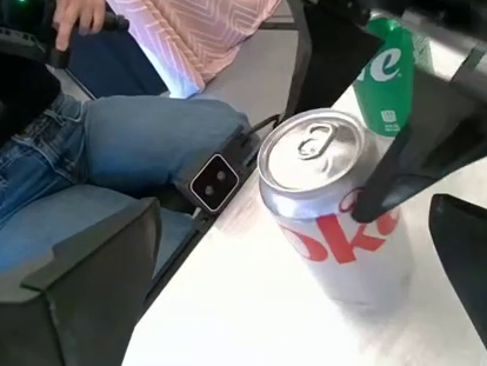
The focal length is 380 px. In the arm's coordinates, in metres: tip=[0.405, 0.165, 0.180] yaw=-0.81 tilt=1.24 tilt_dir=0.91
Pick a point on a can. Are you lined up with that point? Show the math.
Can: pixel (332, 207)
Where the gripper would land if lowered straight down: below the image
Error right in the image ~ 0.002 m
Error up in the image ~ 0.040 m
Image right, in the arm's axes = (cos(yaw), sin(yaw)) = (cos(-0.81), sin(-0.81)) = (0.689, -0.724)
Image up, in the arm's axes = (-sin(yaw), cos(yaw)) = (0.724, 0.689)
Move = error right * image right + error up * image up = 0.002 * (0.689, -0.724) + 0.040 * (0.724, 0.689) = (0.030, 0.026) m
Goal = tip + move = (0.405, 0.165) + (0.030, 0.026) = (0.435, 0.191) m
Distance to move = sqrt(0.030**2 + 0.026**2) = 0.040 m
Lined up (within 0.02 m)? 0.040 >= 0.02, so no
